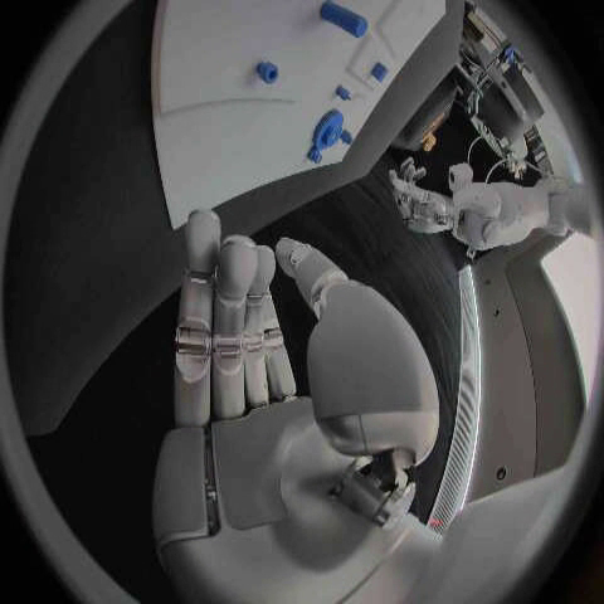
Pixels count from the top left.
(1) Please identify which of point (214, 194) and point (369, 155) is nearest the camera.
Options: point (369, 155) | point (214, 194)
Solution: point (214, 194)
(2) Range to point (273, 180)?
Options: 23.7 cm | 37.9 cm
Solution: 23.7 cm
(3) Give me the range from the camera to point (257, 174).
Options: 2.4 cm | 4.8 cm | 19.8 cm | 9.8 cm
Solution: 19.8 cm
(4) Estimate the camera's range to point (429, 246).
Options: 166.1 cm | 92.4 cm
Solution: 166.1 cm
